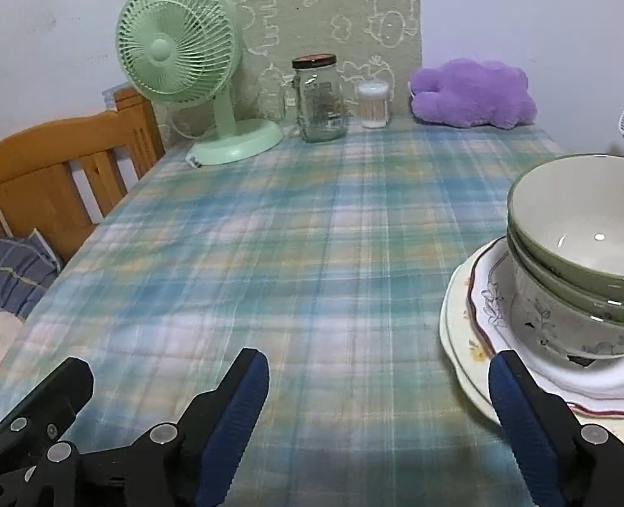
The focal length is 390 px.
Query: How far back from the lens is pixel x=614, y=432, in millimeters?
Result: 135
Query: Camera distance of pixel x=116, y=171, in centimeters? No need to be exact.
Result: 83
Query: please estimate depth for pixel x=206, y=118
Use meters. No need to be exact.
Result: 0.76
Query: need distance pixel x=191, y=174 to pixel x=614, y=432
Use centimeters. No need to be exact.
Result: 62
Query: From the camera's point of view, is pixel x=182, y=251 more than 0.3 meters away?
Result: yes
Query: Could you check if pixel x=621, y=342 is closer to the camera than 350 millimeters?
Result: yes
